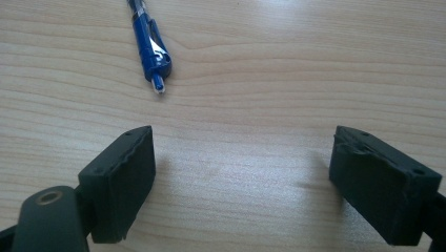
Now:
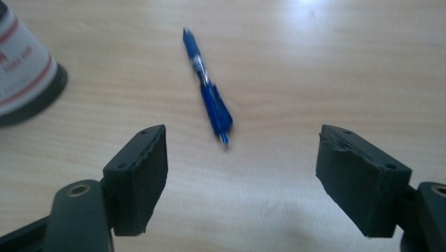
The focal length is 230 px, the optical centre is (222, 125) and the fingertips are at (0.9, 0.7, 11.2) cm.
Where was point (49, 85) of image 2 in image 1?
out of view
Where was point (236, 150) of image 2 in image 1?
[173, 99]
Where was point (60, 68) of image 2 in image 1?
out of view
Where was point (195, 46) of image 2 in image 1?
out of view
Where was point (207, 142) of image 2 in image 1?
[137, 88]
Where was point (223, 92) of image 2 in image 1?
[164, 30]
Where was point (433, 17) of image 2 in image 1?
out of view
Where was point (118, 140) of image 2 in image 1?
[15, 85]
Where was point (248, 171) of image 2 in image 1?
[187, 126]
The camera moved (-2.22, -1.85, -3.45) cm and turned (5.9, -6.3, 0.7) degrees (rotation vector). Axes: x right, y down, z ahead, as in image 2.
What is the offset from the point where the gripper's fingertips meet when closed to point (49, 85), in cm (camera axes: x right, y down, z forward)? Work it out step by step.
In image 1: out of view, so can't triangulate
Depth ≈ 20.2 cm
Right of the camera ≈ -15.4 cm
Down from the camera ≈ -3.6 cm
From the fingertips = (right, down, depth) − fingertips = (-15.4, -3.6, 20.2) − (0.9, 0.7, 11.2) = (-16.3, -4.3, 9.0) cm
If I closed now, would that point be between the fingertips? no
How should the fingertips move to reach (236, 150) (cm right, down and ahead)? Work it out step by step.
In image 1: (173, 99)
Lens distortion: small
With the camera's turn undone = (173, 99) rotated by (-5.9, 6.3, -0.7) degrees = (199, 123)
Parallax in x = 199 − 236 = -37 px
Pixels from centre = 199 − 222 = -23 px
Depth = (focal length × move right − pixels from centre × move ahead) ÷ parallax = (230 × (-2.22) − (-23) × (-3.45)) ÷ (-37) = (-510.6 − 79.35) ÷ (-37) = -589.95 ÷ (-37) = 15.9 cm
Right of the camera = (x − centre x) × depth ÷ focal length = (236 − 222) × 15.9 ÷ 230 = 1.0 cm
Down from the camera = (y − centre y) × depth ÷ focal length = (150 − 125) × 15.9 ÷ 230 = 1.7 cm
From the fingertips = (right, down, depth) − fingertips = (1.0, 1.7, 15.9) − (0.9, 0.7, 11.2) = (0.1, 1.0, 4.7) cm
If I closed now, would that point be between the fingertips? no
